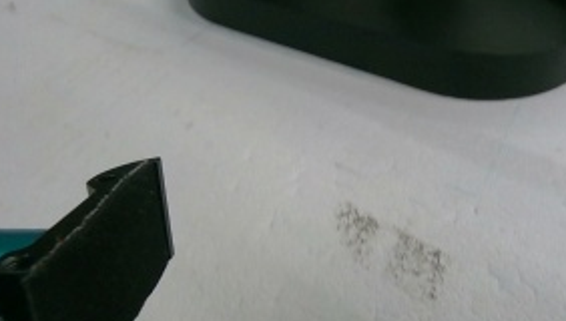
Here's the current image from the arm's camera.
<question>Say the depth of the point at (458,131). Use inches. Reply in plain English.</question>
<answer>About 8.3 inches.</answer>
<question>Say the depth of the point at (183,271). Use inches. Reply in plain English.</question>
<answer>About 7.1 inches.</answer>
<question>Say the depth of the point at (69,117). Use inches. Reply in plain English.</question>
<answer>About 10.0 inches.</answer>
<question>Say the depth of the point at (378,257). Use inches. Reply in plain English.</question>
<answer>About 6.7 inches.</answer>
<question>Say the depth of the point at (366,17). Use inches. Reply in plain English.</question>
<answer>About 11.3 inches.</answer>
